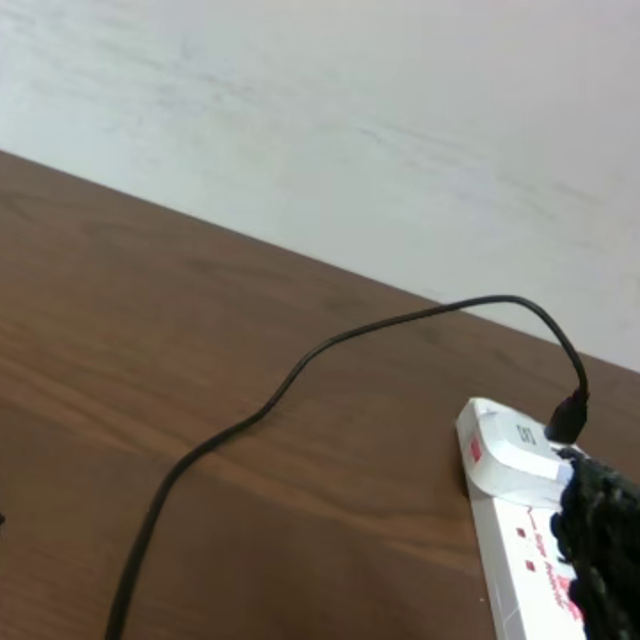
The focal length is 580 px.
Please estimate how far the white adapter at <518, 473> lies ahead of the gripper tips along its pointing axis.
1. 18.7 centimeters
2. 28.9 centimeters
1.

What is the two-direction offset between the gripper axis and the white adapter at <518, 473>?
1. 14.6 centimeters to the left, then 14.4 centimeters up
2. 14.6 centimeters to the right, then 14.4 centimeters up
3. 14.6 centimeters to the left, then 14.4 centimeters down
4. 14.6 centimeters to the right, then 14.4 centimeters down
4.

